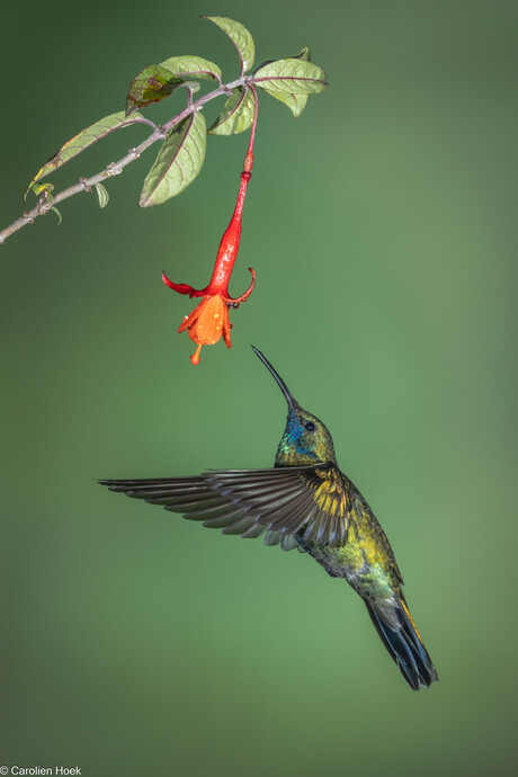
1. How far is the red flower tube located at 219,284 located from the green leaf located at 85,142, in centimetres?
My estimate is 5.4 centimetres.
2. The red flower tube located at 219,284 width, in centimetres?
Just about 2.6 centimetres.
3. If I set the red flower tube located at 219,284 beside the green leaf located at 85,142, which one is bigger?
The red flower tube is the larger one.
